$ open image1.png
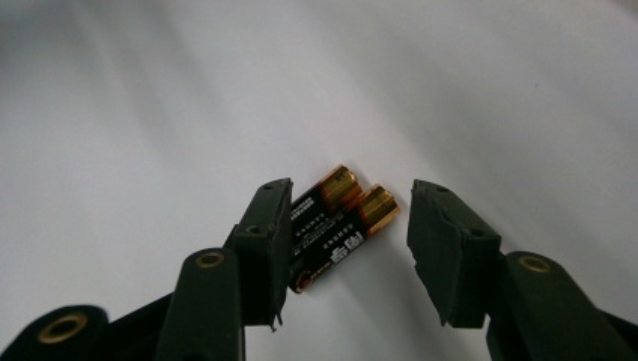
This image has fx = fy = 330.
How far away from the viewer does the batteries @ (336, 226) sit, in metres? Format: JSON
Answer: {"estimate_m": 0.116}
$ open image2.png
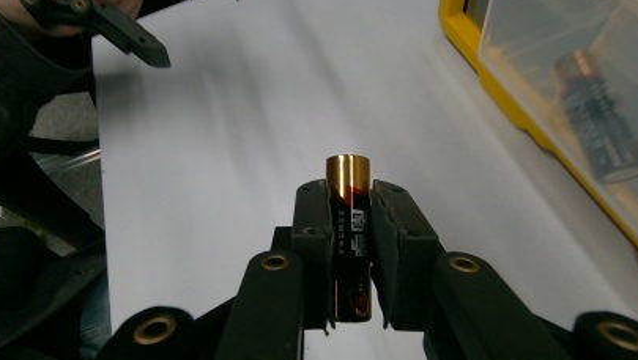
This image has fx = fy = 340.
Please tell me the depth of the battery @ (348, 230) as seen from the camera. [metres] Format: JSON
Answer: {"estimate_m": 0.091}
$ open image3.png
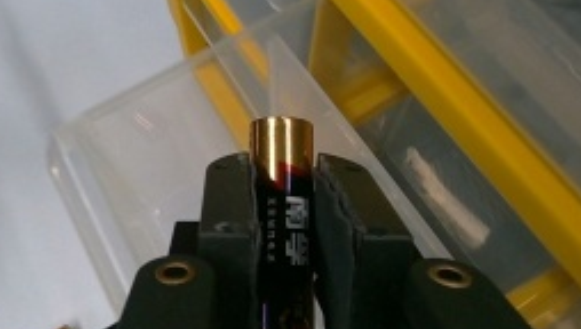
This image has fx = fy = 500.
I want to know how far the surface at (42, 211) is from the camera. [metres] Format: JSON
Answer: {"estimate_m": 0.329}
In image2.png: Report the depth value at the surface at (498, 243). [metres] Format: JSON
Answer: {"estimate_m": 0.230}
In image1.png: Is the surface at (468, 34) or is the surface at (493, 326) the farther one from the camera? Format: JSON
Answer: {"estimate": "surface at (468, 34)"}
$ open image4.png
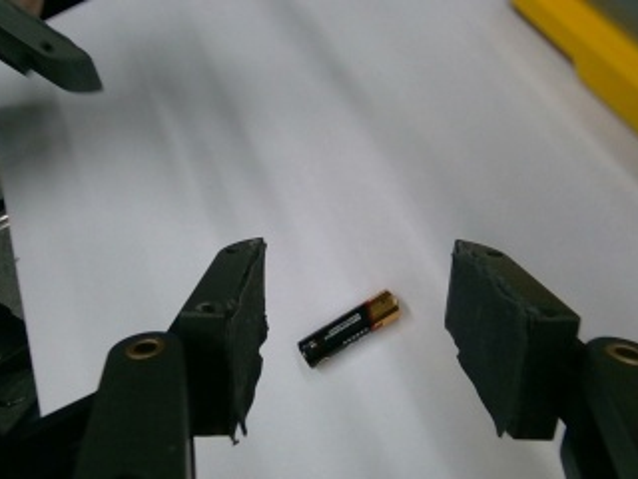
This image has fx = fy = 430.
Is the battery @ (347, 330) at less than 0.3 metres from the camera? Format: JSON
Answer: {"estimate": true}
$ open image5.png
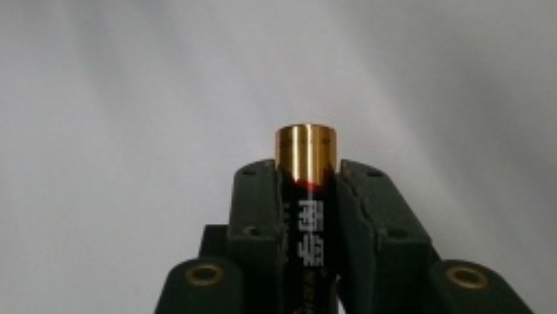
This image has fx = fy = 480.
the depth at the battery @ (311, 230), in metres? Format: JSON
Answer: {"estimate_m": 0.091}
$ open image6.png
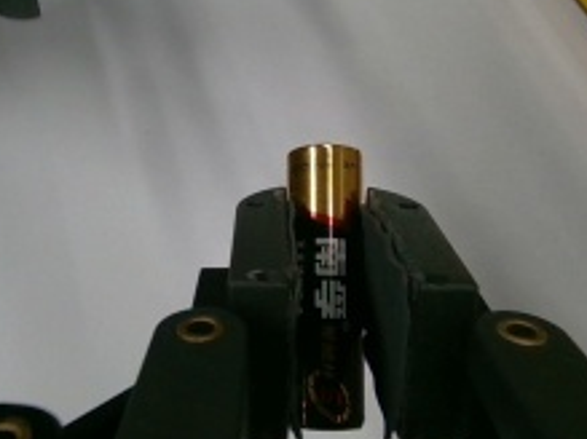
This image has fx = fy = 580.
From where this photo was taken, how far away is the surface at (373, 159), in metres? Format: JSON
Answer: {"estimate_m": 0.264}
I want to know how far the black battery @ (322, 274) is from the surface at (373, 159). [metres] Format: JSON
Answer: {"estimate_m": 0.178}
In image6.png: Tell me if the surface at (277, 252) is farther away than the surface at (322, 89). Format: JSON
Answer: {"estimate": false}
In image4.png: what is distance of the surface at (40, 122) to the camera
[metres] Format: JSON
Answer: {"estimate_m": 0.303}
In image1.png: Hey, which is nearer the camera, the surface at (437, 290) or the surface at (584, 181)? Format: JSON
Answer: {"estimate": "surface at (437, 290)"}
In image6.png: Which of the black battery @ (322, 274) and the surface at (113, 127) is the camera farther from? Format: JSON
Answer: {"estimate": "surface at (113, 127)"}
